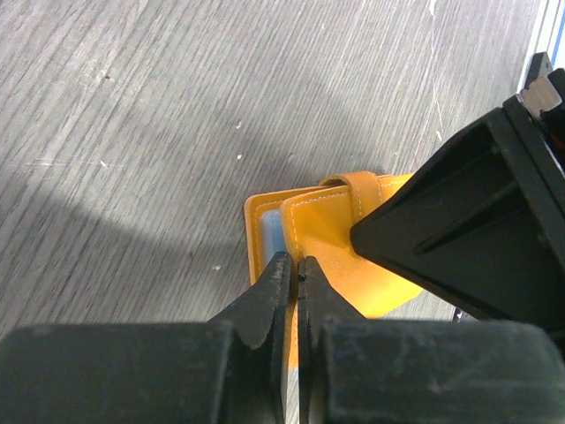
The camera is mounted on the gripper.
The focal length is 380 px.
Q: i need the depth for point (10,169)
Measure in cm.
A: About 10.6 centimetres
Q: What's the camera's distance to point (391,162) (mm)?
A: About 222 millimetres
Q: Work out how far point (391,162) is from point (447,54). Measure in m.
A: About 0.100 metres
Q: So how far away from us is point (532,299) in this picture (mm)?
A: About 103 millimetres
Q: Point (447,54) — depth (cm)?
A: About 25.8 centimetres
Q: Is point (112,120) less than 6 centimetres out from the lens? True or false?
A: False
